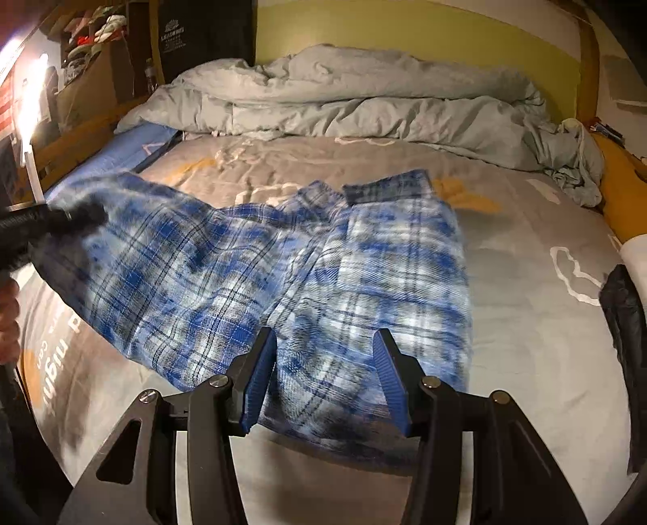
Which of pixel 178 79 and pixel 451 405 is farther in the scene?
pixel 178 79

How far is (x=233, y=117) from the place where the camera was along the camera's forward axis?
63.7cm

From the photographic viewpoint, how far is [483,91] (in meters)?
0.461

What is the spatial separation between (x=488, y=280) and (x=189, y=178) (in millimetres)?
571

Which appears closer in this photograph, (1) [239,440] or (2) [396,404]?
(2) [396,404]

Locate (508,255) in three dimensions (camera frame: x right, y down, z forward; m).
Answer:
(0.244, -0.019, 0.258)

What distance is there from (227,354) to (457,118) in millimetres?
686

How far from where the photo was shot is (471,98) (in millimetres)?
481

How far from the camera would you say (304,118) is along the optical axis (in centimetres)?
57.4

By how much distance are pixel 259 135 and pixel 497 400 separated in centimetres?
74.1

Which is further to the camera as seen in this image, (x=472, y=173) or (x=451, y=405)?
(x=472, y=173)

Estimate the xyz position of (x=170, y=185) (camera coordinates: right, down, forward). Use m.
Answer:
(-0.329, -0.182, 0.446)

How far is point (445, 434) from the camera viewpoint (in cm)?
5.1

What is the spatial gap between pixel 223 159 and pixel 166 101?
47.7 centimetres

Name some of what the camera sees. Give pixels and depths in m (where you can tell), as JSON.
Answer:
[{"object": "yellow-green headboard", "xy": [404, 32]}, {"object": "blue plaid trousers", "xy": [282, 275]}, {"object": "grey bedsheet", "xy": [525, 323], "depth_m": 0.188}, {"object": "dark garment", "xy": [623, 323]}, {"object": "rumpled grey quilt", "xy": [364, 105], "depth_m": 0.538}]

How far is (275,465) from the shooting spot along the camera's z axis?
0.425ft

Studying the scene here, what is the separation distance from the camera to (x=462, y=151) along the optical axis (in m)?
0.507

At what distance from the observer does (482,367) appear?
0.168 meters
